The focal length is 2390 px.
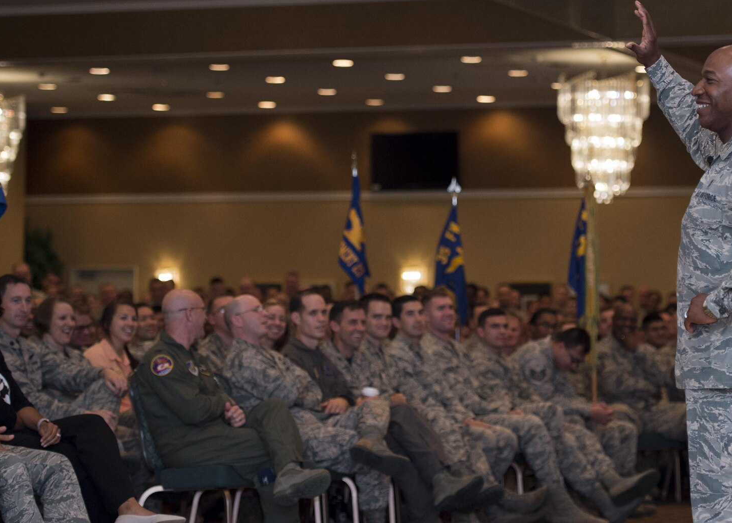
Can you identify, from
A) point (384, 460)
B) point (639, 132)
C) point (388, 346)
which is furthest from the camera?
point (639, 132)

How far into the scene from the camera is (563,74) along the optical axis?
24016mm

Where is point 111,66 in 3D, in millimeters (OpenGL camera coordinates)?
(-2268, 1736, -21362)

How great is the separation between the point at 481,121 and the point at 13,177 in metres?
5.87

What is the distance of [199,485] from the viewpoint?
10.0m

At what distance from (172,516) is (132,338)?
4.78 meters

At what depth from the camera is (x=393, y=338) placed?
15.1 metres

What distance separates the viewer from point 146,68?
23.2 metres

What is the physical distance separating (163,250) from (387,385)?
1922cm

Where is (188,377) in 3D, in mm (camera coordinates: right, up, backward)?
(-751, -488, -10113)

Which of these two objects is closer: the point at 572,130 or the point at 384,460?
the point at 384,460

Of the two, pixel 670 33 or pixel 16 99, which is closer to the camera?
pixel 670 33

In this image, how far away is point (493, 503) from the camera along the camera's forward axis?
1154 cm

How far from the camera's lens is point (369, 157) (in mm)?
29968

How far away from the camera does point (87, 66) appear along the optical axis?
20253mm

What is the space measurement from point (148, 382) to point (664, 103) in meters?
3.96

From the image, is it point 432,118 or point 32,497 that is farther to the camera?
point 432,118

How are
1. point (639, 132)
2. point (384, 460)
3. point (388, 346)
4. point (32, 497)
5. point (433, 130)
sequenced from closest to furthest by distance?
point (32, 497) < point (384, 460) < point (388, 346) < point (639, 132) < point (433, 130)

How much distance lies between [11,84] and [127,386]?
14382mm

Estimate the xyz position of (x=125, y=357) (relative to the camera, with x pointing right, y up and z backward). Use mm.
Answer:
(-1229, -490, -12221)

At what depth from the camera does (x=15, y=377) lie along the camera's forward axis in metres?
10.2

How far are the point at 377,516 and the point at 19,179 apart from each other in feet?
65.4

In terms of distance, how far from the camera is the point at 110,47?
766 inches
